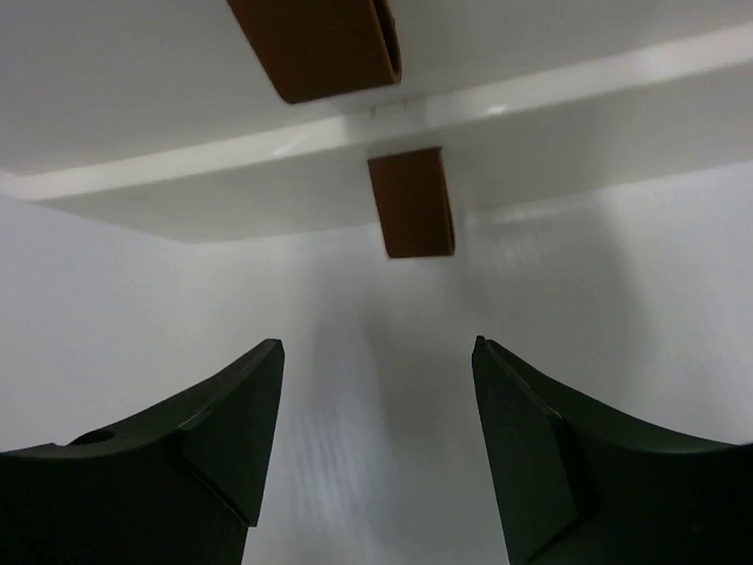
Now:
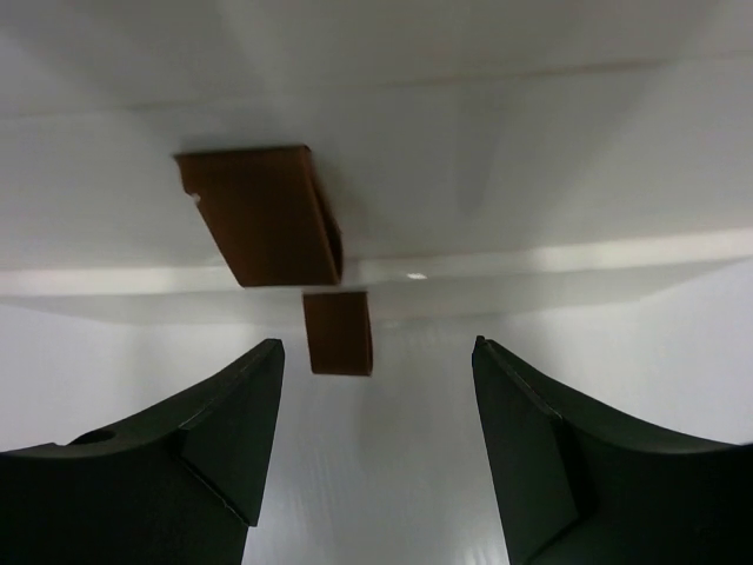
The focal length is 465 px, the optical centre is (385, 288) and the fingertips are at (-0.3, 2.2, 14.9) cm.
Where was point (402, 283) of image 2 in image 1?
[482, 124]
